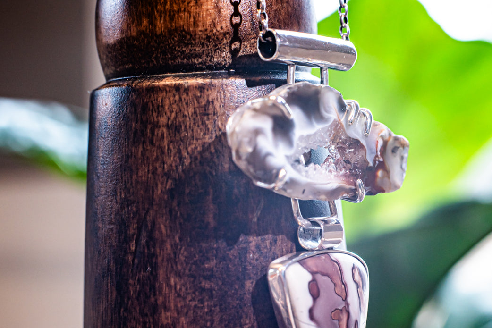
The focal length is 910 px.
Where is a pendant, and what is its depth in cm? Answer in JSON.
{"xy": [325, 171], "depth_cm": 19.2}
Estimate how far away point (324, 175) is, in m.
0.191
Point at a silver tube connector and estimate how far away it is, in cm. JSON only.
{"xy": [306, 50], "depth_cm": 18.9}
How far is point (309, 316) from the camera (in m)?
0.186
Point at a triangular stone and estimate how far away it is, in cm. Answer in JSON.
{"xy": [323, 318], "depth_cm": 18.8}
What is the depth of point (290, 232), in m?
0.194
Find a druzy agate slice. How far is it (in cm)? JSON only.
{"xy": [315, 145], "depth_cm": 19.0}
